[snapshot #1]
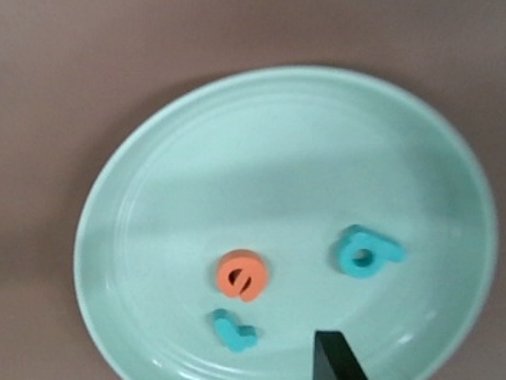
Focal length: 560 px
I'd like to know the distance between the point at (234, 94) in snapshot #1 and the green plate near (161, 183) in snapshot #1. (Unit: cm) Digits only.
5.7
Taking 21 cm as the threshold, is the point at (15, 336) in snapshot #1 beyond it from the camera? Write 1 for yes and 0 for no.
1
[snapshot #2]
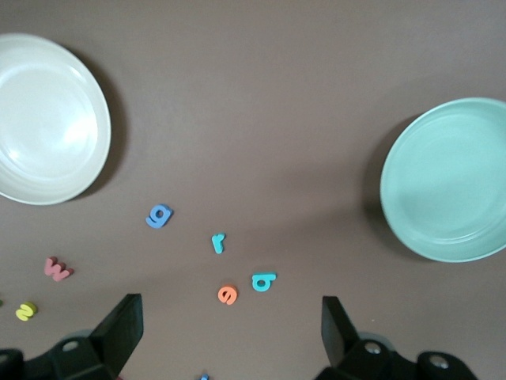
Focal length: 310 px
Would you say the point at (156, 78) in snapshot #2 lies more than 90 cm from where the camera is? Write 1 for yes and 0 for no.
0
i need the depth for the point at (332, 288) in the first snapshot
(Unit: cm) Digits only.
30.2
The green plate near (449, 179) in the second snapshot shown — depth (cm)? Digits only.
38.1
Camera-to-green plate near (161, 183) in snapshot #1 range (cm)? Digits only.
26.4
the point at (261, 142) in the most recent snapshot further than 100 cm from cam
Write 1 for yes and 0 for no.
0
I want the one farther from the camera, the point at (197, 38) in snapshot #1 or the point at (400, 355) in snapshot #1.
point at (400, 355) in snapshot #1
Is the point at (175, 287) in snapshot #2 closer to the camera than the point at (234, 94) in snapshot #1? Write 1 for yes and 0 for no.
0
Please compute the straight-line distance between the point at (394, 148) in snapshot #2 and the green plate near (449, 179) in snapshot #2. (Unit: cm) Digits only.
9.1
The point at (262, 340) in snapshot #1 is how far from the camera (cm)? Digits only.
31.0
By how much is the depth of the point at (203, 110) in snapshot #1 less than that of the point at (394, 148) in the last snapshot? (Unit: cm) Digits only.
11.6
